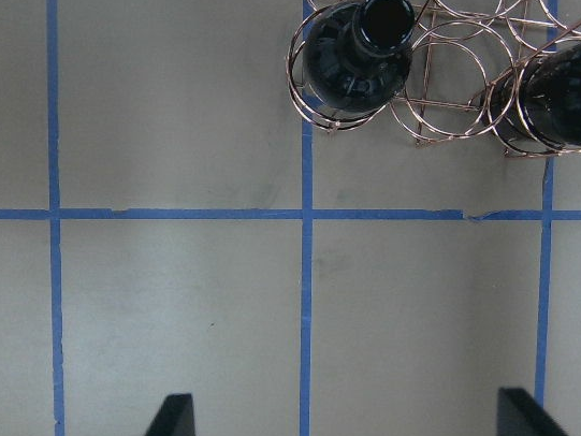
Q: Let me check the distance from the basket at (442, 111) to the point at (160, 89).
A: 27.1 cm
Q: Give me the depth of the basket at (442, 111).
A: 47.4 cm
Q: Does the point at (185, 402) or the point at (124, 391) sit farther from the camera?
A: The point at (124, 391)
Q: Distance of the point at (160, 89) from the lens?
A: 47.7 cm
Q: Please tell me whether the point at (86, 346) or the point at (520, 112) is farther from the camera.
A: The point at (86, 346)
